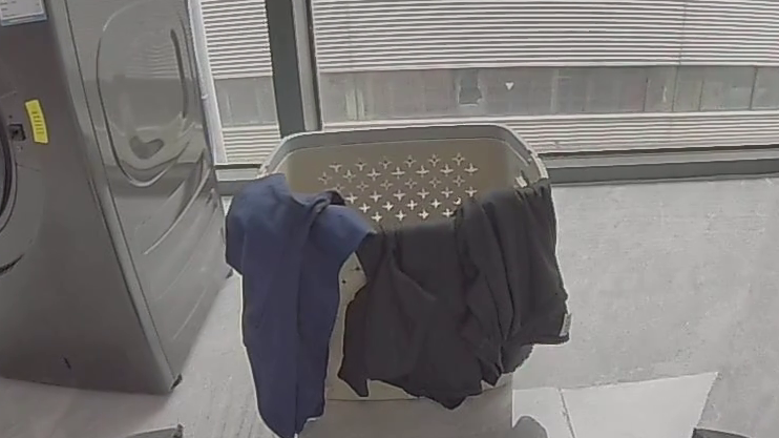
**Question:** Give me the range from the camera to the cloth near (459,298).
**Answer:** 66.0 centimeters

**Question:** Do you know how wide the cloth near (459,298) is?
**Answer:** 27.4 centimeters

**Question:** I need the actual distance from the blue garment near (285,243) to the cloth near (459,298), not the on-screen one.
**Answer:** 22.2 centimeters

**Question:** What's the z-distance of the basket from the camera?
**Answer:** 89.6 centimeters

